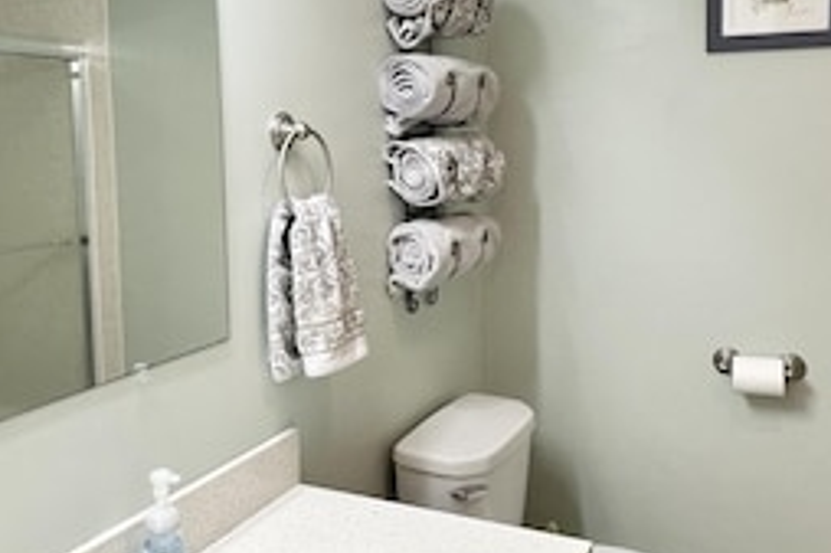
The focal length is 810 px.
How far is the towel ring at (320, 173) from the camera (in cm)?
146.4
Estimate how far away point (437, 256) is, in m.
1.76
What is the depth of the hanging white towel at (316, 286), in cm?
140.8
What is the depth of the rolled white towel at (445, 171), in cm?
176.3
